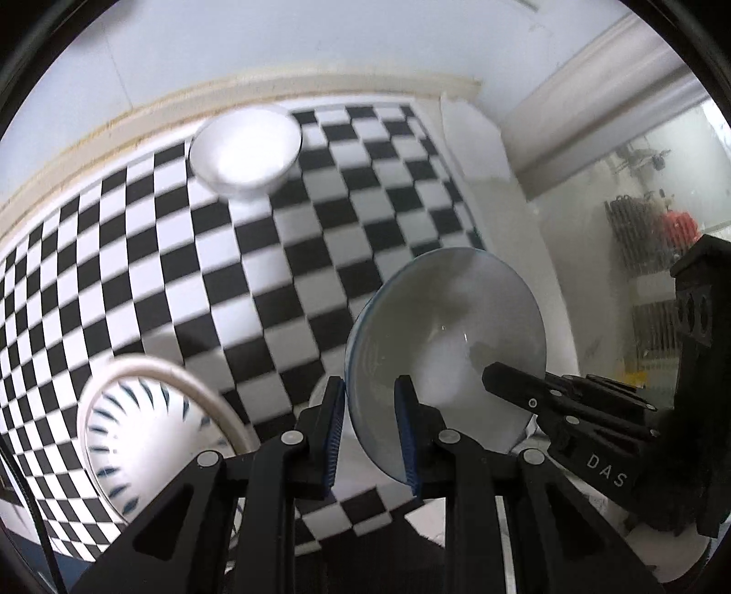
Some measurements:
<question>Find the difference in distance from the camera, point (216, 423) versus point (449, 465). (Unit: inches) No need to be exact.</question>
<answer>5 inches.</answer>
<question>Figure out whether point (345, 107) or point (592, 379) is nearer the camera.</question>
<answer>Point (592, 379).</answer>
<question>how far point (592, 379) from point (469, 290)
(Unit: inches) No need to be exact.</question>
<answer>5 inches.</answer>
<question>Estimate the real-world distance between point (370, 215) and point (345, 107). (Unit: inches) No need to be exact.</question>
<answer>7 inches.</answer>
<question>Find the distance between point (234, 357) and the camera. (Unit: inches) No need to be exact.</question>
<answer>9 inches.</answer>
